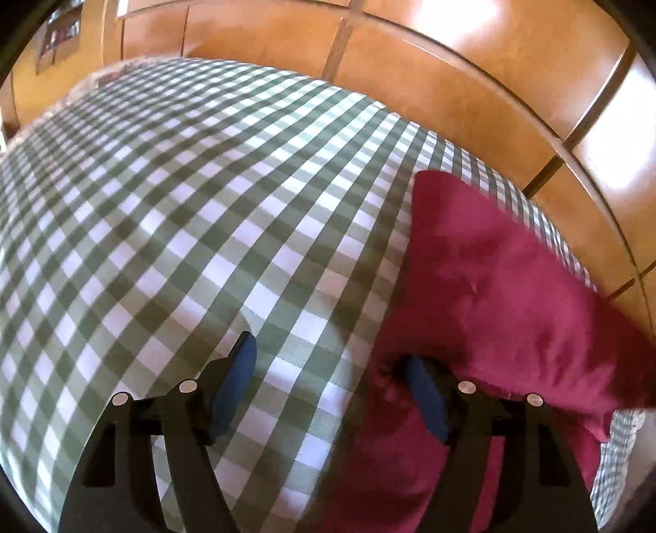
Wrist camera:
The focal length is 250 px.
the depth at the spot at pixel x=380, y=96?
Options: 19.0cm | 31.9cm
31.9cm
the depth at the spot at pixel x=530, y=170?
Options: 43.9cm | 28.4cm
28.4cm
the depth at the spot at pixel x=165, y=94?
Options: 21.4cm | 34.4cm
21.4cm
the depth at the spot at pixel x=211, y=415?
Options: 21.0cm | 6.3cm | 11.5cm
6.3cm
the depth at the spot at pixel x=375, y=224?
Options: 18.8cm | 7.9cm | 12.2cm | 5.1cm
18.8cm
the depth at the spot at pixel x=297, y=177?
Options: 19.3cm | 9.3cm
19.3cm
